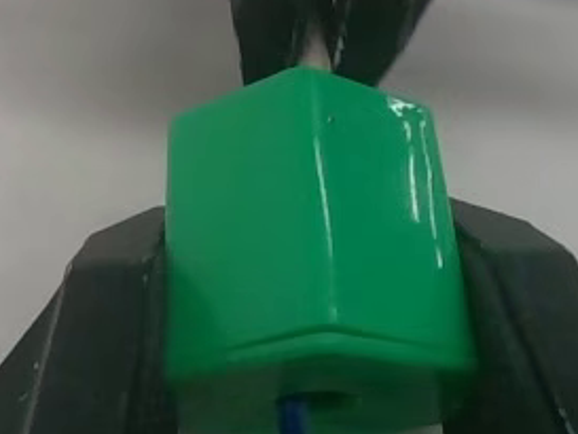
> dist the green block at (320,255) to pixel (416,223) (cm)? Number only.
1.2
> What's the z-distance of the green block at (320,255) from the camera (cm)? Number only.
7.2
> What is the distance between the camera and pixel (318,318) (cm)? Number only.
6.9
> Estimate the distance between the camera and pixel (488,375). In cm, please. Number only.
7.5
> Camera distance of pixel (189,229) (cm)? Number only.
8.1
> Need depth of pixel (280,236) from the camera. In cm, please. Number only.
7.4
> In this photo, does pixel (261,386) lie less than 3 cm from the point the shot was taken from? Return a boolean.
False
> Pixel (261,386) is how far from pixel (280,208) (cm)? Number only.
1.6
